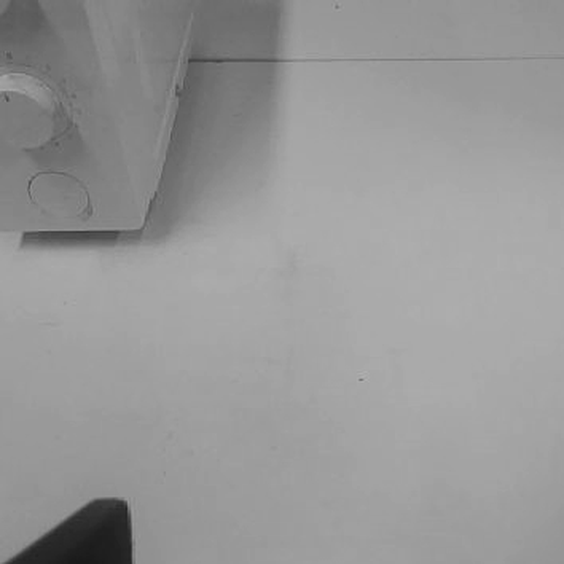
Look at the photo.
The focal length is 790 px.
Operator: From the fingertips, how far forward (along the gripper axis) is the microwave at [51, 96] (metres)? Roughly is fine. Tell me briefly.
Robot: About 0.35 m, forward only.
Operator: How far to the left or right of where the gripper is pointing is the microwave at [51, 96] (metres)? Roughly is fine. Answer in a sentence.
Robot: It comes to 0.16 m to the left.
